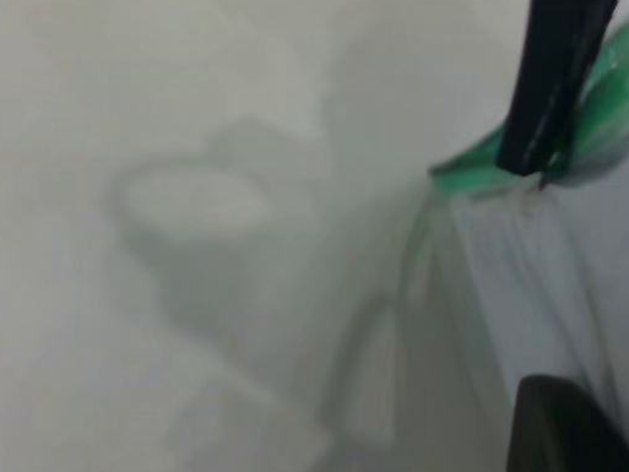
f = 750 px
Which is nearer in depth, point <253, 428> or point <106, 151>?
Point <253, 428>.
Relative to the camera, is point <157, 313> nearer than point <250, 75>?
Yes.
Could you estimate how far point <130, 329> is from the camera?
0.215m.
